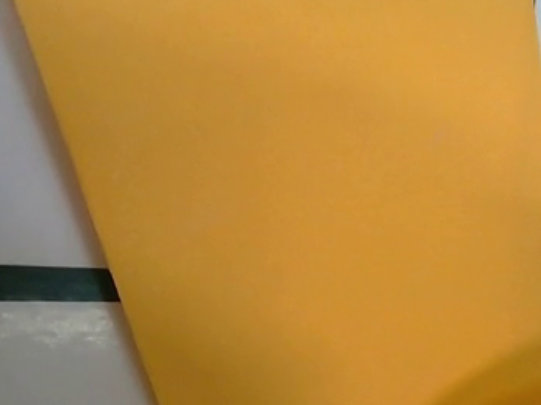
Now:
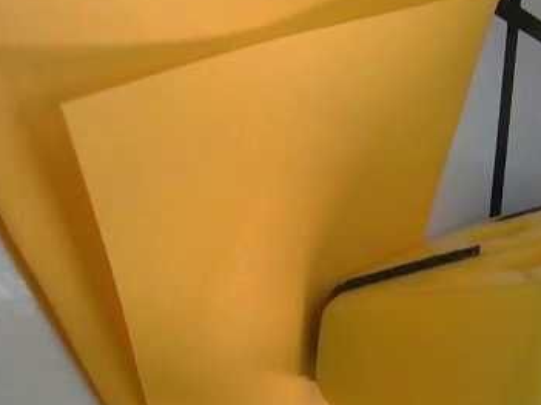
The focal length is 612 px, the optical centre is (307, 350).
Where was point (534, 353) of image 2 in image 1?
out of view
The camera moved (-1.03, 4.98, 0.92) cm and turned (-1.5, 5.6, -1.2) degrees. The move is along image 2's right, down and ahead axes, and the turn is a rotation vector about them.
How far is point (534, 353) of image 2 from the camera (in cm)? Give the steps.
Match in image 1: out of view, so can't triangulate
Estimated depth ≈ 6.3 cm
